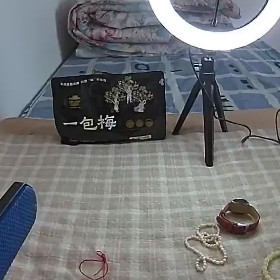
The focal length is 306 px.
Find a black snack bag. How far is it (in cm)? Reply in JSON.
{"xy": [108, 107], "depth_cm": 61.8}
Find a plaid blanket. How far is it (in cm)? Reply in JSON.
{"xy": [108, 184], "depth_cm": 51.3}
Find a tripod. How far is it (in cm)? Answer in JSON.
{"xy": [208, 89], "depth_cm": 57.8}
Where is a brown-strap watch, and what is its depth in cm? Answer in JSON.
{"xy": [238, 216], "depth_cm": 43.6}
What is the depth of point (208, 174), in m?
0.537
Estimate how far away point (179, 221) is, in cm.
43.0
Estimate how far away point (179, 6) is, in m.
1.211
